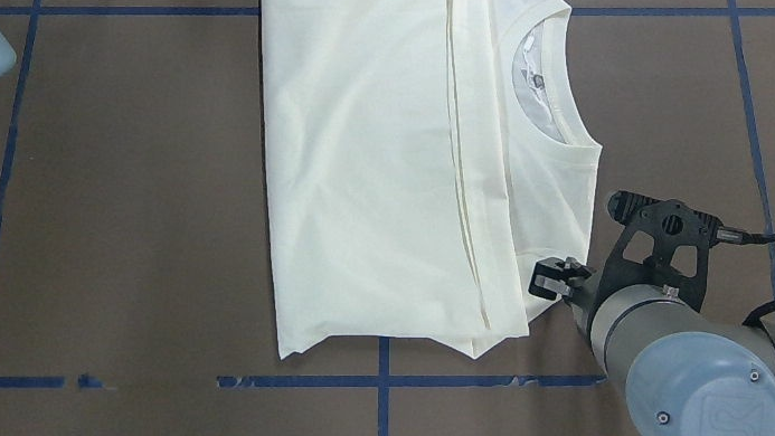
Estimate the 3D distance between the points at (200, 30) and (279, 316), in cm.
33.5
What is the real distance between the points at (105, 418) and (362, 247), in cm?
28.9
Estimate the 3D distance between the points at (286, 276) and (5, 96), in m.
0.378
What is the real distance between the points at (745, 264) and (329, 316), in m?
0.424
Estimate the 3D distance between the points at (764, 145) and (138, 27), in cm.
70.7
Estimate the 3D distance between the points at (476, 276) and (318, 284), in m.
0.156
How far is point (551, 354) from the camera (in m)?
0.766
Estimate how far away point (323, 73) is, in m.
0.859
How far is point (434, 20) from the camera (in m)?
0.891
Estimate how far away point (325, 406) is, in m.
0.748
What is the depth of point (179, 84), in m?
0.862
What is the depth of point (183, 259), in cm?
79.6
